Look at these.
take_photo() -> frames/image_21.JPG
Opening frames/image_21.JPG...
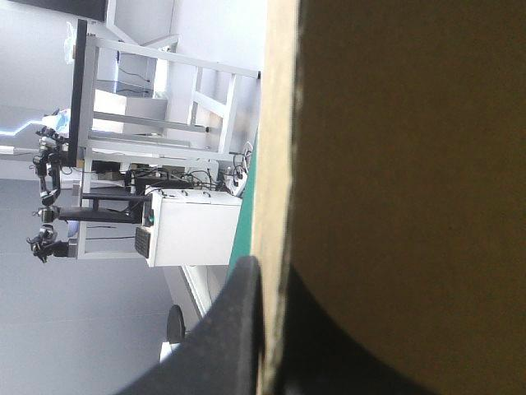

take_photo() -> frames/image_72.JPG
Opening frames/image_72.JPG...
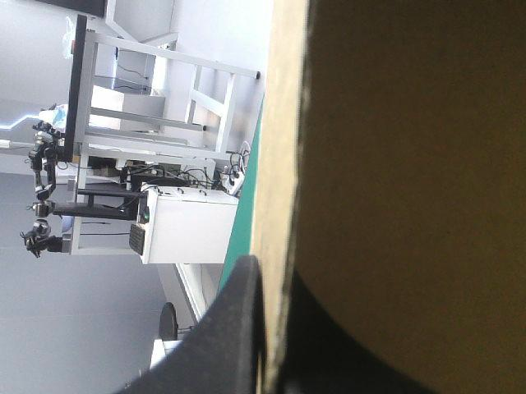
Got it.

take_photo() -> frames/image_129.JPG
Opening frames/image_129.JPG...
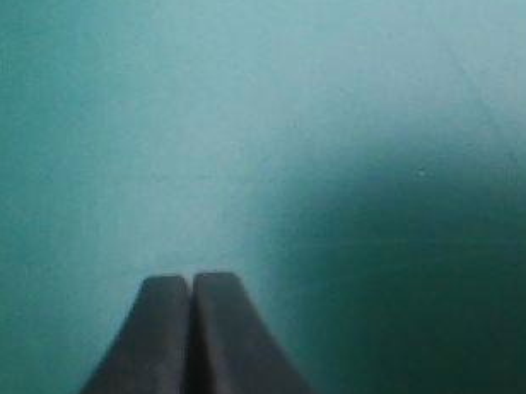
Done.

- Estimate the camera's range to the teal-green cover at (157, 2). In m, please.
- 0.30 meters.
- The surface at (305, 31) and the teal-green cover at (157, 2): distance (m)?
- 0.05 meters.
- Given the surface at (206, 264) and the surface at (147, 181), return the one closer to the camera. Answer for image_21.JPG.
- The surface at (206, 264).
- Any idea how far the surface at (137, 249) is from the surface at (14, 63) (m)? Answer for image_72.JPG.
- 2.51 meters.
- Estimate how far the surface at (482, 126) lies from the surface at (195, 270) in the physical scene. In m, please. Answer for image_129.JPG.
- 0.12 meters.
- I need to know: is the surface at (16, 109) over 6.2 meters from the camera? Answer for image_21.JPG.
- No.
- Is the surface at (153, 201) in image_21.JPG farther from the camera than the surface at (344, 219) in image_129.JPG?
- Yes.
